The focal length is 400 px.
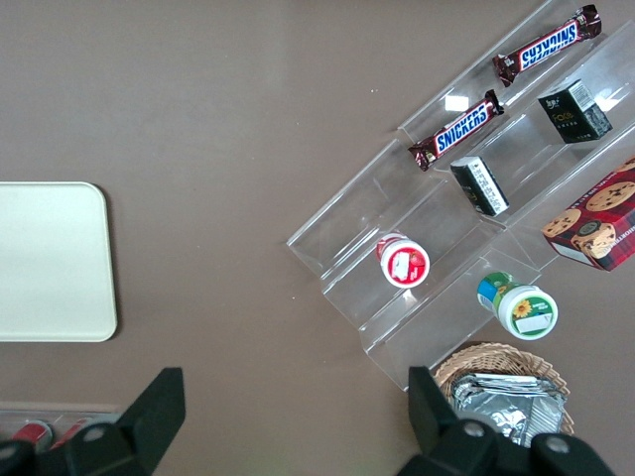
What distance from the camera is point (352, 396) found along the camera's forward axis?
64.9 cm

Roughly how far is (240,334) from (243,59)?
0.416 m

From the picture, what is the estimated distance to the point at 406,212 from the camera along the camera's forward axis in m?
0.596

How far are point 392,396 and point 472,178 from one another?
40.1cm

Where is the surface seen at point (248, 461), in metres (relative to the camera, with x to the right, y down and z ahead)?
(-0.127, 0.383, 0.668)

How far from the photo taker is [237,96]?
573 millimetres

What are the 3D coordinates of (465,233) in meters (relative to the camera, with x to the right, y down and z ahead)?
(0.219, -0.002, 0.607)

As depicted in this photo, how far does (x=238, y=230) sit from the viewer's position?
0.604 metres

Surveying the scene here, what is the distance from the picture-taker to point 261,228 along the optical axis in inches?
23.77

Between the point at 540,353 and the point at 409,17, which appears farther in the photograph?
the point at 540,353

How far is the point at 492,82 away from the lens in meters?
0.561

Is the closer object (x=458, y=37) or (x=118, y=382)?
(x=458, y=37)

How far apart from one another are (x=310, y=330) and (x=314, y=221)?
176 mm

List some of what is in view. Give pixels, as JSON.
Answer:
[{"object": "tray", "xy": [49, 262]}]

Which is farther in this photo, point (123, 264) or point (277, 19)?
point (123, 264)

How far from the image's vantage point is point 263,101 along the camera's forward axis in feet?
1.881

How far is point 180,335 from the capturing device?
633 millimetres

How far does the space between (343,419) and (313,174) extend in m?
0.407
